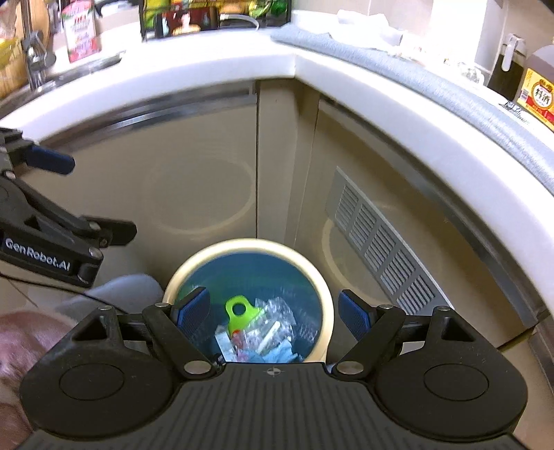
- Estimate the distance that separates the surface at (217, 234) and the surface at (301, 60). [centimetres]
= 30.0
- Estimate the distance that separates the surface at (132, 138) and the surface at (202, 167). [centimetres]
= 10.4
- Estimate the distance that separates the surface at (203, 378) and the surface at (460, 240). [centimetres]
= 21.7
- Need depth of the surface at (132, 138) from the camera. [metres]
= 0.246
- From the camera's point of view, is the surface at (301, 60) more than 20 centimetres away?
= yes
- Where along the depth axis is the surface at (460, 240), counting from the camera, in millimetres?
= 182
